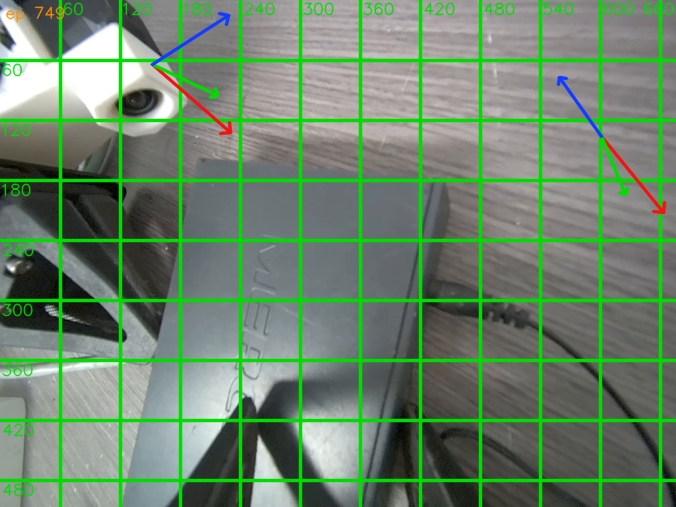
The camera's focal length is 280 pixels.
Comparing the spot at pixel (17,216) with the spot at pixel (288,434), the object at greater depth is the spot at pixel (17,216).
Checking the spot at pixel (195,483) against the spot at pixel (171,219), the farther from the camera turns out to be the spot at pixel (171,219).
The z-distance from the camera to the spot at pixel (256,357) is 10.1 cm.
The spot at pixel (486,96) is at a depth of 10.0 cm.
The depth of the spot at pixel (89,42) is 10.7 cm.
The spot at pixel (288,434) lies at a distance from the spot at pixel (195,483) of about 3.6 cm.
